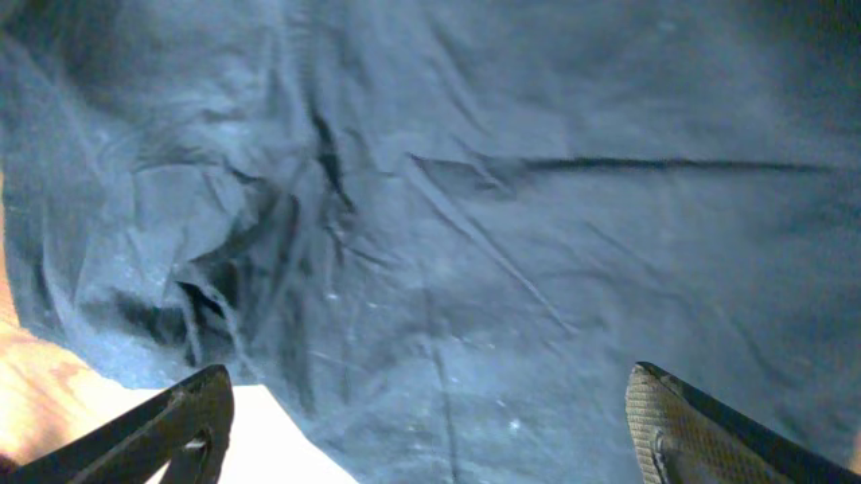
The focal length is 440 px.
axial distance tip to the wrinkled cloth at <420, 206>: 156 mm
